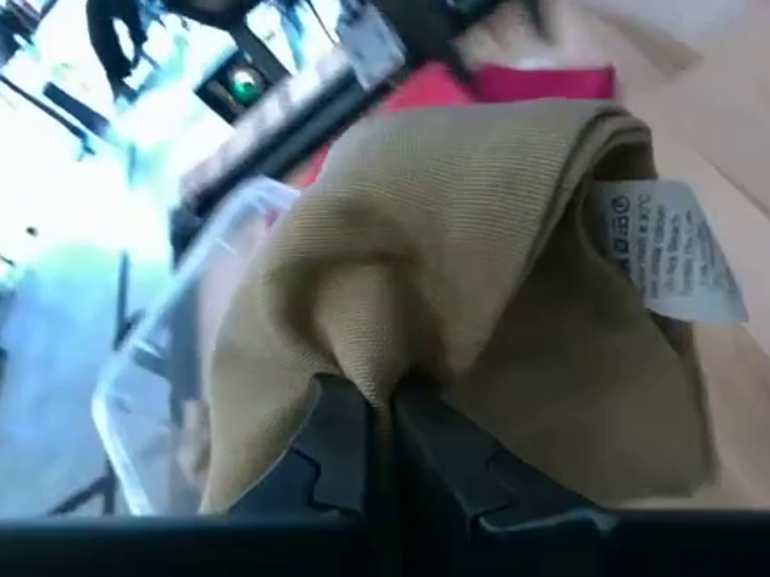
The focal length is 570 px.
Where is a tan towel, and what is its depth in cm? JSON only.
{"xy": [428, 269], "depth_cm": 10.7}
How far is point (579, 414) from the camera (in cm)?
12.8
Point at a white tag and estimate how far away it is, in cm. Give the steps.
Position in the image: (651, 230)
Endpoints: (626, 183), (695, 321)
Span in pixels = √((695 - 626)² + (321 - 183)²) = 154 px
True span ≈ 3.3 cm
Distance from the camera = focal length · true span / span in pixels = 570 · 3.3 / 154 = 12.2 cm
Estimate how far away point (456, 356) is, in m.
0.11
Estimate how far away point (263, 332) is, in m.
0.11
